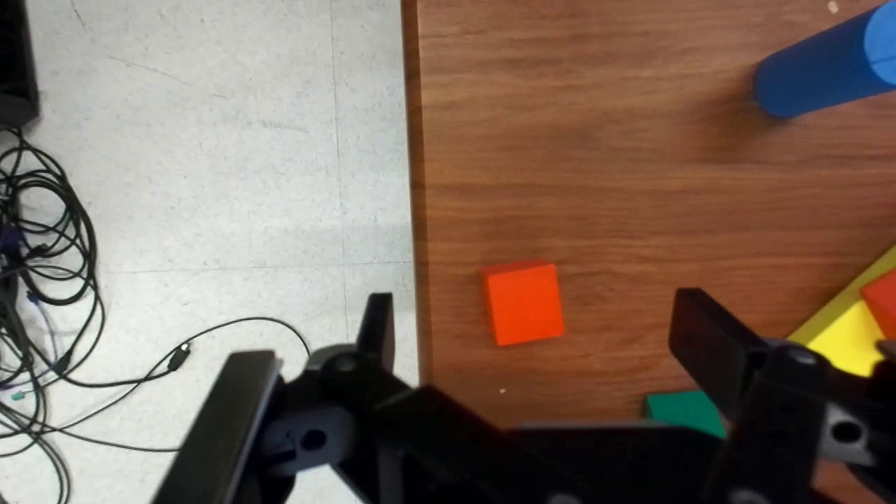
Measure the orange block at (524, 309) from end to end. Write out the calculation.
Actual size ~ 3.3 cm
Edges: (518, 263), (529, 340)
Apparent size = sqrt((529 - 518)**2 + (340 - 263)**2) = 78 px
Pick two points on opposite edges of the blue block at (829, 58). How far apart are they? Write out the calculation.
Actual size ~ 2.8 cm
Edges: (818, 33), (848, 101)
Apparent size = sqrt((848 - 818)**2 + (101 - 33)**2) = 74 px
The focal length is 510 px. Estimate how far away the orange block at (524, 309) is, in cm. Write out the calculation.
Depth = focal length * actual size / apparent size = 510 * 3.3 / 78 = 21.6 cm
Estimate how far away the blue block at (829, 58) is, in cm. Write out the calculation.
Depth = focal length * actual size / apparent size = 510 * 2.8 / 74 = 19.3 cm
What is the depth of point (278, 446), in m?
0.110
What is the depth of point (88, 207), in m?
0.965
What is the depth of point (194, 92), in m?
0.947
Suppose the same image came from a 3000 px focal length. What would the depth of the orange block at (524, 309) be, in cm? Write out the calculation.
Depth = focal length * actual size / apparent size = 3000 * 3.3 / 78 = 126.9 cm
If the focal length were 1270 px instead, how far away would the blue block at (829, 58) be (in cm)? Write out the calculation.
Depth = focal length * actual size / apparent size = 1270 * 2.8 / 74 = 48.1 cm
